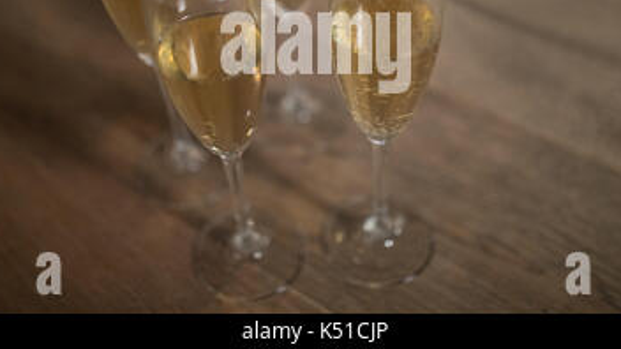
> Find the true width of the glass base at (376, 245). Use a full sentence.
The physical width of the glass base at (376, 245) comes out to 62 mm.
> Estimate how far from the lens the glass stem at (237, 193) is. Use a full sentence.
The camera is separated from the glass stem at (237, 193) by 739 mm.
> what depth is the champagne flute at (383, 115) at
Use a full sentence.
From the viewpoint of this photo, the champagne flute at (383, 115) is 689 mm away.
